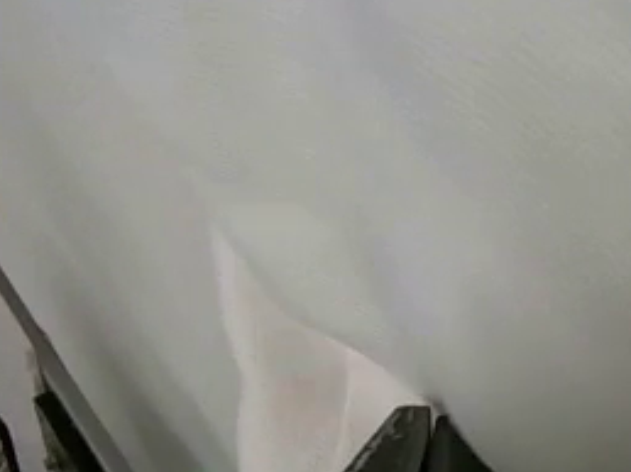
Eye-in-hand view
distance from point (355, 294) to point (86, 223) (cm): 19.3
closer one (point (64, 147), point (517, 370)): point (517, 370)
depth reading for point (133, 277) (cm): 30.2
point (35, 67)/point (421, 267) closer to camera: point (421, 267)
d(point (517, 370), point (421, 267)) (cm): 2.3
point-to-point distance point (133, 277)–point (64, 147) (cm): 5.3
